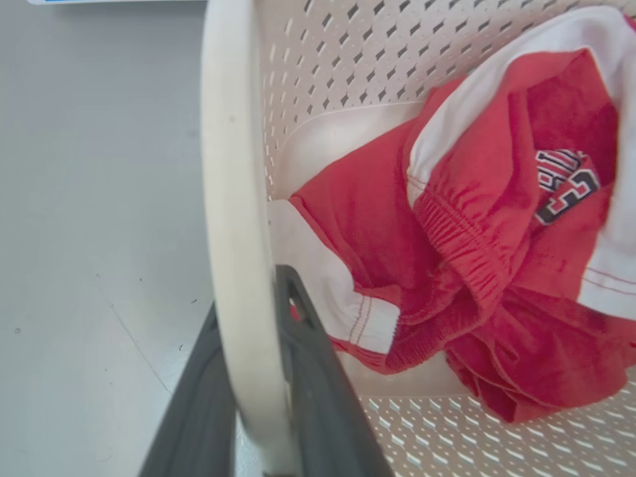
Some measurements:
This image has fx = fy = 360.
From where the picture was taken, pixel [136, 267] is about twenty centimetres away.
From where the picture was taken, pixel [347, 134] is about twenty-one centimetres away.
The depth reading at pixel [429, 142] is eighteen centimetres.
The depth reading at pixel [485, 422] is nineteen centimetres.
